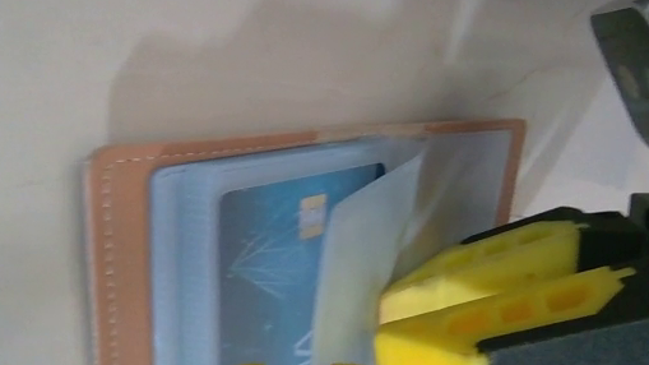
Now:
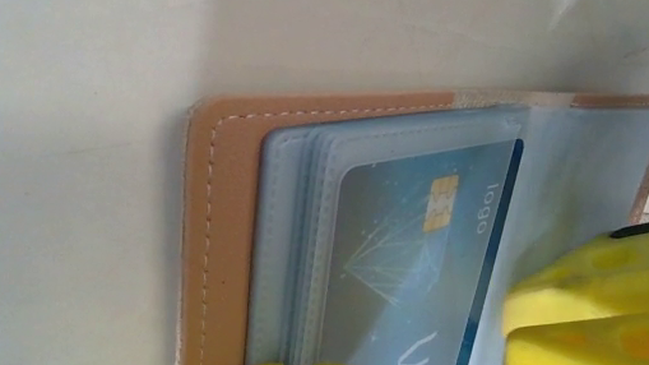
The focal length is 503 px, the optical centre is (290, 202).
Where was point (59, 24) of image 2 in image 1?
[12, 99]
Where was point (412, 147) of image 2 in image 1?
[287, 176]
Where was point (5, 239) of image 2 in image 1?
out of view
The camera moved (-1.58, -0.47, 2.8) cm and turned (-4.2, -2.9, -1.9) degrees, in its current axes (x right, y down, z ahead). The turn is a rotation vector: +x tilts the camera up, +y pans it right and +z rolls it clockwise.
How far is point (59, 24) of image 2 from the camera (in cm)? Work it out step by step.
In image 1: (12, 99)
Lens distortion: small
Corrected for the turn = (12, 99) rotated by (4.2, 2.9, 1.9) degrees = (44, 54)
Shift in y = 54 − 24 = 30 px
Pixels from centre = 54 − 202 = -148 px
Depth = (focal length × move down − pixels from centre × move ahead) / shift = (503 × (-0.47) − (-148) × 2.8) / 30 = (-236.41 − (-414.4)) / 30 = 177.99 / 30 = 5.9 cm
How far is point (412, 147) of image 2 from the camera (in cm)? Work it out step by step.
In image 1: (287, 176)
Lens distortion: small
Corrected for the turn = (287, 176) rotated by (4.2, 2.9, 1.9) degrees = (314, 139)
Shift in x = 314 − 412 = -98 px
Pixels from centre = 314 − 290 = 24 px
Depth = (focal length × move right − pixels from centre × move ahead) / shift = (503 × (-1.58) − 24 × 2.8) / (-98) = (-794.74 − 67.2) / (-98) = -861.94 / (-98) = 8.8 cm
